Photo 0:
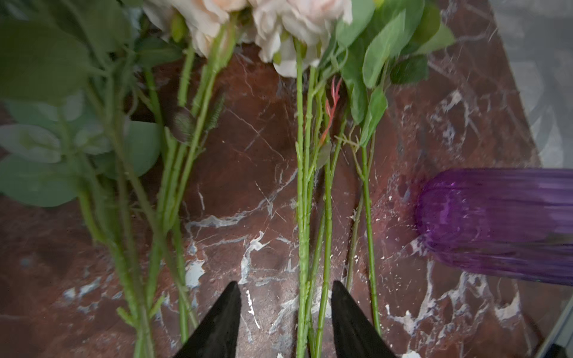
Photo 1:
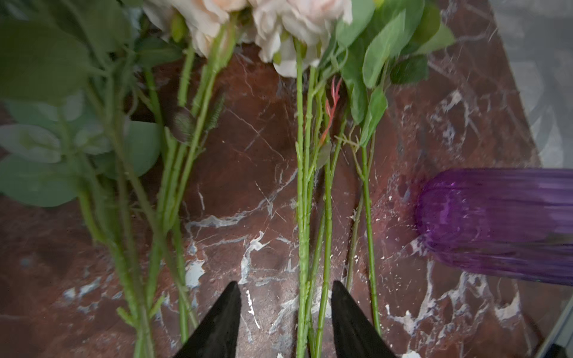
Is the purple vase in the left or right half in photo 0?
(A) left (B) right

B

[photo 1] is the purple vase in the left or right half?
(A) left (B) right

B

